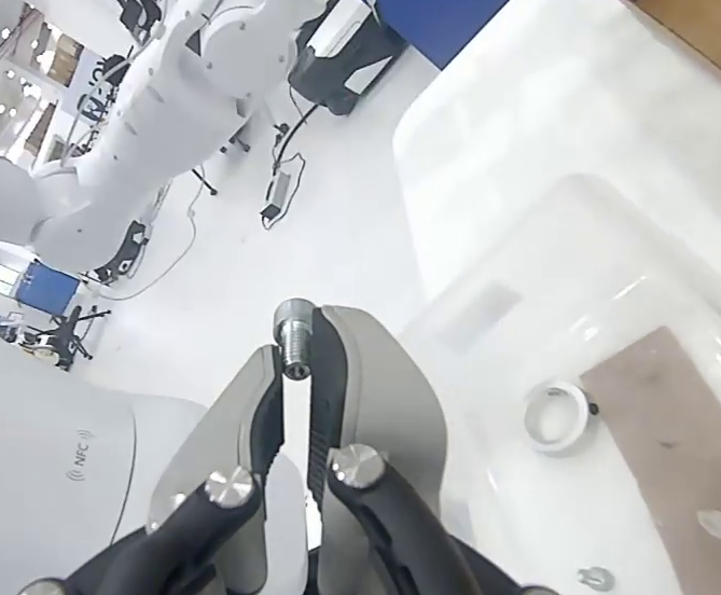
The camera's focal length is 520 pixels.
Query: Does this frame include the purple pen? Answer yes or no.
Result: no
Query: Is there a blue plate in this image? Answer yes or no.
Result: no
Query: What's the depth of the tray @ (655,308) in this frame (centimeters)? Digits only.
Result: 34.9
